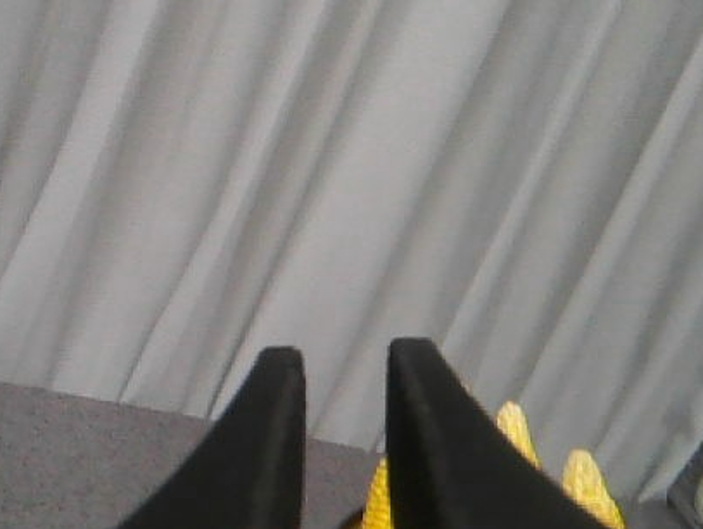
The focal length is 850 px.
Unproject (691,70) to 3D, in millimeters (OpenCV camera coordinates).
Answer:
(329, -188, 821)

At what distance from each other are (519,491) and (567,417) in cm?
92.2

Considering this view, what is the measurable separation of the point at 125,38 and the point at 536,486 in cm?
61.2

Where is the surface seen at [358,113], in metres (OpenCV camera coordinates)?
(0.006, -0.133, 0.743)

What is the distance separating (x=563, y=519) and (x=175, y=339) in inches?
27.54

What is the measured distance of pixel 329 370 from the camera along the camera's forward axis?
0.821m

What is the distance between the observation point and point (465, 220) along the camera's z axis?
0.821 metres

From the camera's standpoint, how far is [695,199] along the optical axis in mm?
902

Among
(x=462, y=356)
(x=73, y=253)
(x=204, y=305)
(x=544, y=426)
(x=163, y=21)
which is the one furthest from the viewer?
(x=544, y=426)

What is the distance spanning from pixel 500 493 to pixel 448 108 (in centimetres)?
68.8

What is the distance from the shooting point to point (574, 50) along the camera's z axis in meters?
0.783

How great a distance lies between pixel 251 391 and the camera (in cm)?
10.2

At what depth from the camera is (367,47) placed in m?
0.734

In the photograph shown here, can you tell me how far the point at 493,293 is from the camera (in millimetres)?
848

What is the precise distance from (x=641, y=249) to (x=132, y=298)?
1.693 feet

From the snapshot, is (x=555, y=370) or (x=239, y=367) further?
(x=555, y=370)

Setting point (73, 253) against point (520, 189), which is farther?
point (520, 189)

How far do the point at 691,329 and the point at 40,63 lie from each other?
712mm

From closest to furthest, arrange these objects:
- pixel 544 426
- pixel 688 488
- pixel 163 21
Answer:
pixel 163 21
pixel 544 426
pixel 688 488

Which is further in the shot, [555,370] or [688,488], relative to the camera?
[688,488]

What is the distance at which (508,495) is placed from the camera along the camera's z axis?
0.081m

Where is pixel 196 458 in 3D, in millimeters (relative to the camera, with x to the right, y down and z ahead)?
(-16, 19, 88)

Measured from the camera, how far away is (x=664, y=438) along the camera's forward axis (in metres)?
1.015
